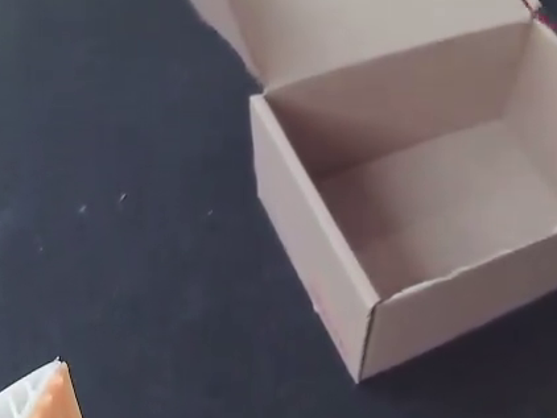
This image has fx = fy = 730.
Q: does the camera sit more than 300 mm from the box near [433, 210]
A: yes
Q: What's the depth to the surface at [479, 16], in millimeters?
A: 372 mm
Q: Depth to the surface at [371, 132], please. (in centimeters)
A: 41.1 cm
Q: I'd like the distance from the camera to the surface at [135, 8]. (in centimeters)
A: 53.3 cm
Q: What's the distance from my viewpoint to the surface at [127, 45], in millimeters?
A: 508 mm
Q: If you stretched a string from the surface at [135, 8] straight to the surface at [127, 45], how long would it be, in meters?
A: 0.043 m
